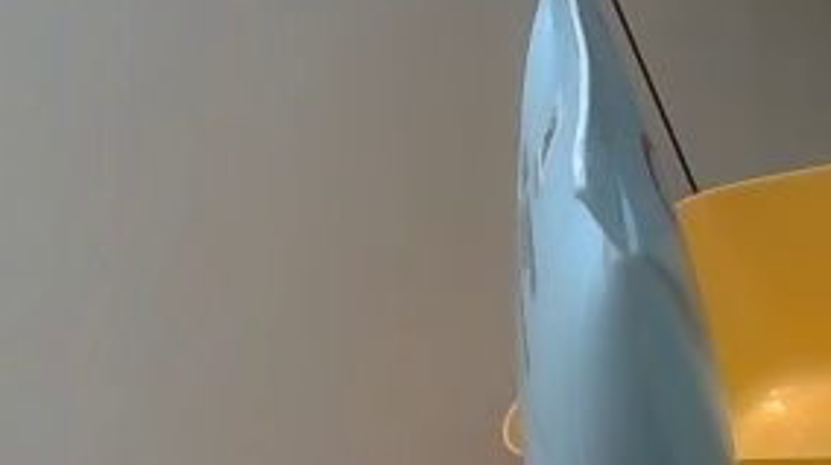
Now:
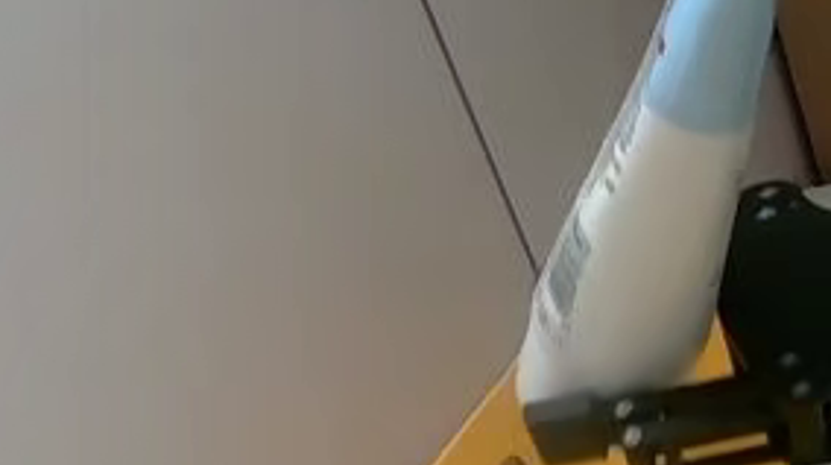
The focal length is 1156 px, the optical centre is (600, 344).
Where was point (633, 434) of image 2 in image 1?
moved
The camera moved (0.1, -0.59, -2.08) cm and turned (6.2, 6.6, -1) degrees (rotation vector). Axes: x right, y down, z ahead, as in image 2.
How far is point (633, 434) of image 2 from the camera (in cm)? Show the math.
Match in image 1: it moved, so can't triangulate
Depth ≈ 27.9 cm
